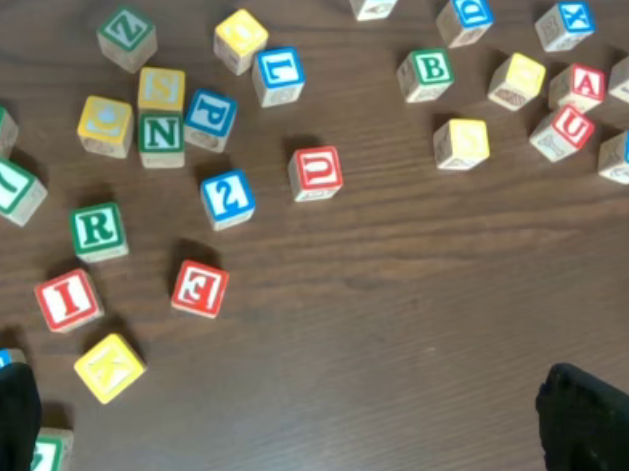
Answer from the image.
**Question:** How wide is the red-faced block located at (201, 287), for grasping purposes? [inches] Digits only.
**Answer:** 1.2

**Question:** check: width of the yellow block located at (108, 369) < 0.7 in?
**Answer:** no

